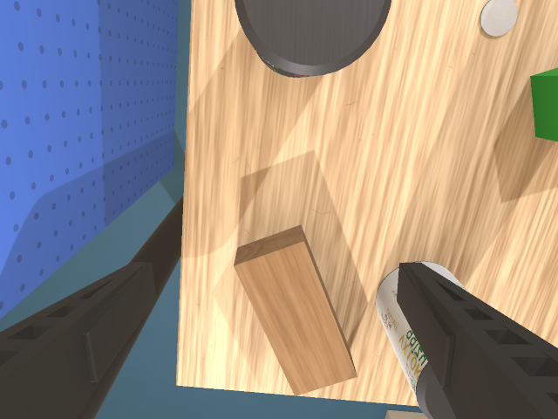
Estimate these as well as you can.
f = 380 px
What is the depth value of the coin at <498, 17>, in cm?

about 26.4 cm

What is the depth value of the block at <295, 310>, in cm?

about 30.3 cm

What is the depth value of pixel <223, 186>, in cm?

about 30.4 cm

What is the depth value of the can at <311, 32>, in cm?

about 15.7 cm

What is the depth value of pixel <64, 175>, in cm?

about 55.4 cm

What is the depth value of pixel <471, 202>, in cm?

about 31.1 cm

